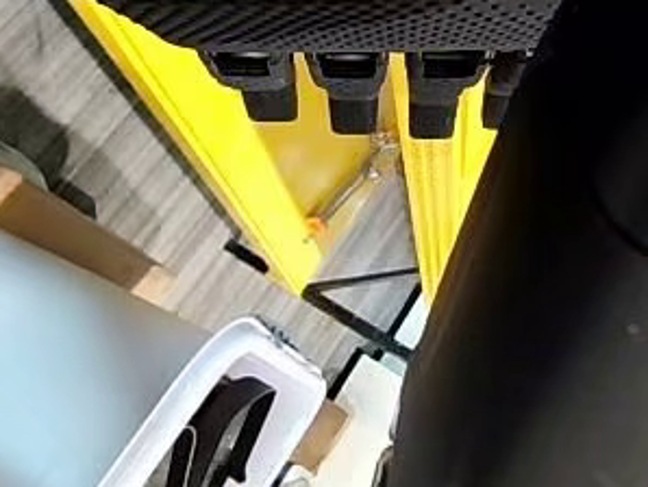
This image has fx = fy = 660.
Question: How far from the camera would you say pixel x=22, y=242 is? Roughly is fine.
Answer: approx. 29 inches

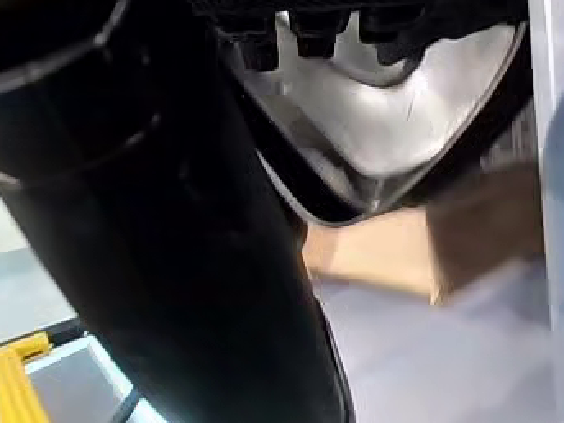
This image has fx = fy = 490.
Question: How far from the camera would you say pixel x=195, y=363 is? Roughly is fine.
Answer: approx. 3 inches

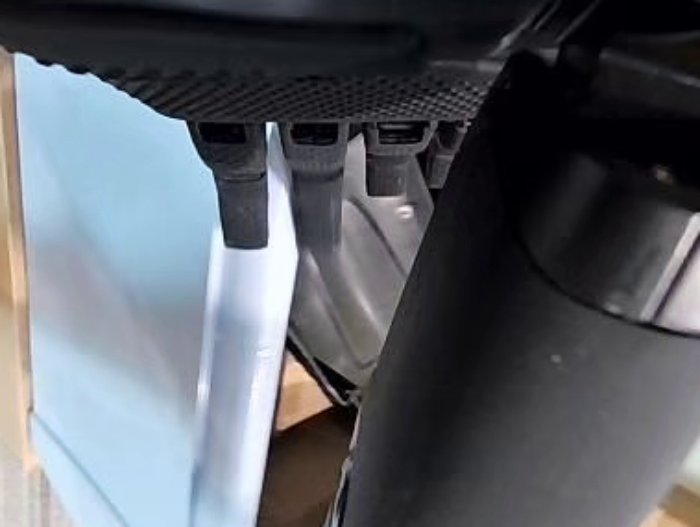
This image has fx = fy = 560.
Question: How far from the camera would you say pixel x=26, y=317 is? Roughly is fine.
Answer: approx. 19 inches

